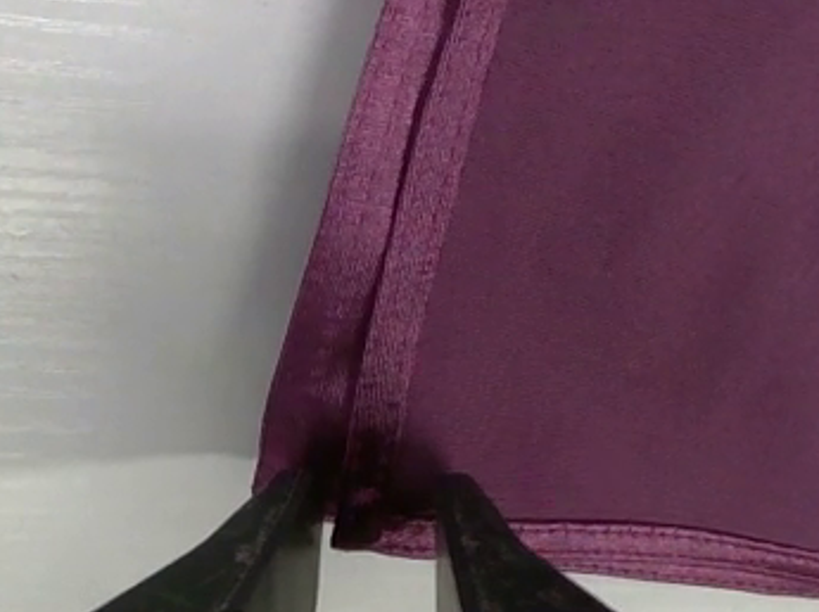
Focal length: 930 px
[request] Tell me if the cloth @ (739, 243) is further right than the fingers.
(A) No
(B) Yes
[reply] B
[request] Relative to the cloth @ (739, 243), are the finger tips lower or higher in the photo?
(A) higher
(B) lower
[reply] B
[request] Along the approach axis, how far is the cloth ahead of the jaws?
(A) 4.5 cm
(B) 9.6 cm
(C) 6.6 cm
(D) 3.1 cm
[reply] D
